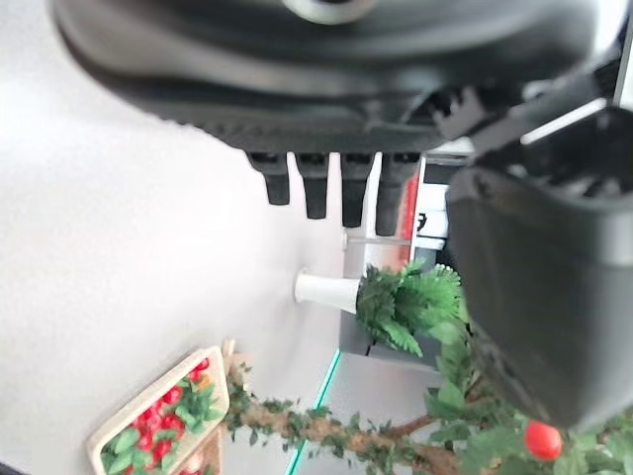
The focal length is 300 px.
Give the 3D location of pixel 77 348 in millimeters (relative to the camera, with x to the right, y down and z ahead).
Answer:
(-601, 244, 699)

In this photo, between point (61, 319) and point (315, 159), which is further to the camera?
point (61, 319)

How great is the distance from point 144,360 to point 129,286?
241 mm

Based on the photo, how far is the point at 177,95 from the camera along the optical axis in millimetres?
60

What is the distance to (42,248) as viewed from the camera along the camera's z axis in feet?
2.013

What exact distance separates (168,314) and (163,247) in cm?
21.8

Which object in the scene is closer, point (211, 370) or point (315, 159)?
point (315, 159)

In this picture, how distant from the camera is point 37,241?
1.977 ft

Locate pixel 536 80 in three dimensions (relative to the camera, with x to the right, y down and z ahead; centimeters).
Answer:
(3.7, -3.0, 5.5)

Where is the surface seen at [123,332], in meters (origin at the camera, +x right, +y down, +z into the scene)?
(-0.572, 0.239, 0.813)

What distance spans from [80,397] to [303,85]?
0.970 metres

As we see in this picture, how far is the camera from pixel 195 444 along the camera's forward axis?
39.04 inches

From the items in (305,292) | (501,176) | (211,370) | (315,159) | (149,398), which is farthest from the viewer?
(305,292)

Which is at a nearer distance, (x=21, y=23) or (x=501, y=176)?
(x=501, y=176)

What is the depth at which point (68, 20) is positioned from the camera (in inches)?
1.98

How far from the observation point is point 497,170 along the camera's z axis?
2.42 inches

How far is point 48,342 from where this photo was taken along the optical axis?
63.8 centimetres

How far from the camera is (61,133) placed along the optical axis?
63.0 cm

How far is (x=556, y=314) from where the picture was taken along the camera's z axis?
65mm

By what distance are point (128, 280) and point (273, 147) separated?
0.915 m

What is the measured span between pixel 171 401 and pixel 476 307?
3.573 feet

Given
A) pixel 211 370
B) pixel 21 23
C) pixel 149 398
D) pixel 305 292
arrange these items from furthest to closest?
pixel 305 292, pixel 211 370, pixel 149 398, pixel 21 23

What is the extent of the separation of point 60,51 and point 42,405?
2.432 feet
